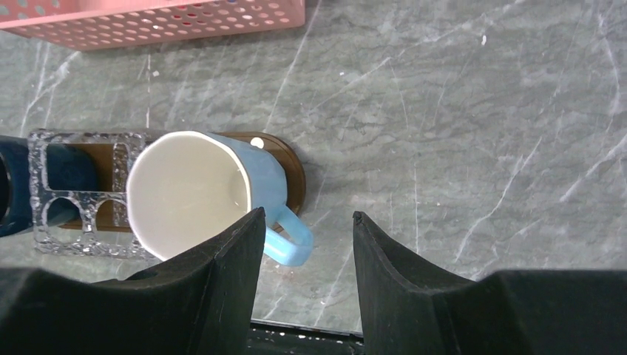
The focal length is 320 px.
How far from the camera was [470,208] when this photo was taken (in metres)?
0.290

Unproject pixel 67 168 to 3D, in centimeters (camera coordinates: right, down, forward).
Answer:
(-21.9, -0.7, 27.6)

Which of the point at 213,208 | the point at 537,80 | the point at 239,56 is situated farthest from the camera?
the point at 239,56

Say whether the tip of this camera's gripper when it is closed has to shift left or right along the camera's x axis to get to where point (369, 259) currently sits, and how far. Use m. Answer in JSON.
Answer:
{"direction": "right", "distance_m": 0.020}

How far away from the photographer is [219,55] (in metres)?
0.331

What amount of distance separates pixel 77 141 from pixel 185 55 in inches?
5.87

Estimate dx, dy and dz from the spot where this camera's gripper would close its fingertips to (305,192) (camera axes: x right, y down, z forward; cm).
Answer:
(-0.8, -0.2, 16.8)

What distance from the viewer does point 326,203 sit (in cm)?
31.5

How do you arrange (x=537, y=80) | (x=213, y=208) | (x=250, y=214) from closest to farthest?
(x=250, y=214)
(x=213, y=208)
(x=537, y=80)

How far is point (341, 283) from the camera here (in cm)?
31.4

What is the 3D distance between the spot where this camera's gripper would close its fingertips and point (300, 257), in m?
0.055

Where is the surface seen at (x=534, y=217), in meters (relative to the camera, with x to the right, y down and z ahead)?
(0.190, 0.037, 0.280)

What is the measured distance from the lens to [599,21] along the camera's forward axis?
26.7cm

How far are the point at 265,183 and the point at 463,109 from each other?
19.6cm

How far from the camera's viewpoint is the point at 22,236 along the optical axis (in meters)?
0.387

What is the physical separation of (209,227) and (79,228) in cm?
10.5

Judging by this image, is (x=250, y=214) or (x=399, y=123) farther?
(x=399, y=123)

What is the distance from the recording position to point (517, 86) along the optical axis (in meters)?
0.280

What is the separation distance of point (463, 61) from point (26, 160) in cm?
38.3

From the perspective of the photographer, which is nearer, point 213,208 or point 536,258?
point 213,208

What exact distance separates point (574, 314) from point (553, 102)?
0.312 metres

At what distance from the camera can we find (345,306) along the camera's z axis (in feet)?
1.031

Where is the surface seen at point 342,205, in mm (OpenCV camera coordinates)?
(23, 29, 312)

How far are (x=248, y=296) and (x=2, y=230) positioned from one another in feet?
0.869

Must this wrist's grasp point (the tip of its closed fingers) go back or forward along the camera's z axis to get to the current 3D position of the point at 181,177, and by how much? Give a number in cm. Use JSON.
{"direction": "forward", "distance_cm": 7.3}

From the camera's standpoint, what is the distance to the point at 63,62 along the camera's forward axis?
36.7 cm
